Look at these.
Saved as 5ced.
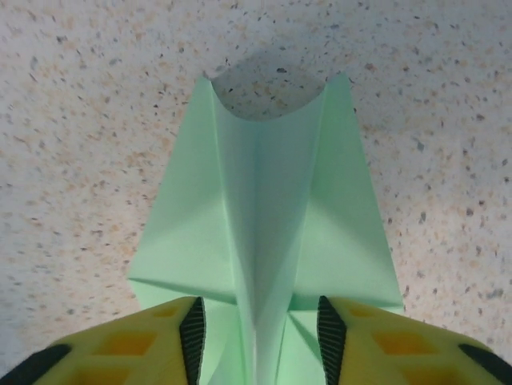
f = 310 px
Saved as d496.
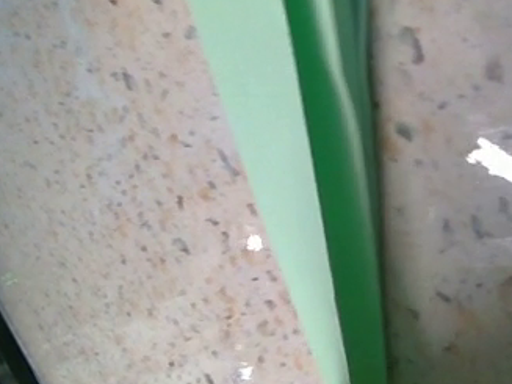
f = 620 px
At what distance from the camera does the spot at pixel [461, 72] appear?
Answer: 6.5cm.
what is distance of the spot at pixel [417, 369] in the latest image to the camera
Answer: 8.5cm.
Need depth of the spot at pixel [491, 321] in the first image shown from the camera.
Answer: 14.0cm.
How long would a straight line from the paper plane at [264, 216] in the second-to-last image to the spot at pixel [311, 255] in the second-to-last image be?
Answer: 2.7cm.
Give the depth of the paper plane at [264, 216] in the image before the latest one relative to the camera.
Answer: 14.3cm.
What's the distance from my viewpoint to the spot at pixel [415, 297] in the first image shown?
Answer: 14.3cm.
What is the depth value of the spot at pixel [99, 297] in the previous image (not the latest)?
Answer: 15.7cm.
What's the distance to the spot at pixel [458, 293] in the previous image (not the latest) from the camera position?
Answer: 14.1cm.
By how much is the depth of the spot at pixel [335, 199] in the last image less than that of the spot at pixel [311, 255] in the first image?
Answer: 5.8cm.
